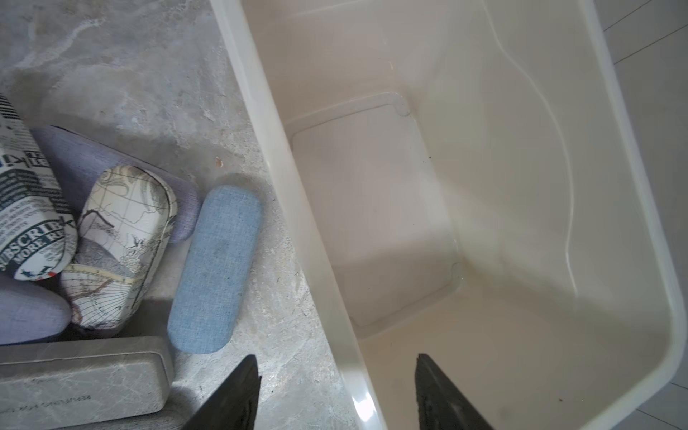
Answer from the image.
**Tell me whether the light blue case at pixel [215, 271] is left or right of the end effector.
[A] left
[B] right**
A

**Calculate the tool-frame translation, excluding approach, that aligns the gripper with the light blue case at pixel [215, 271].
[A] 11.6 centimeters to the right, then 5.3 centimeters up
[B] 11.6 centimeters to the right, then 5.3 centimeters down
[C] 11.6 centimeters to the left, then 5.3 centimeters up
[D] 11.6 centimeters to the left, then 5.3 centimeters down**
D

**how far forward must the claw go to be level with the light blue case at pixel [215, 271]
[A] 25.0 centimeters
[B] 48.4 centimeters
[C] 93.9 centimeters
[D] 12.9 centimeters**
D

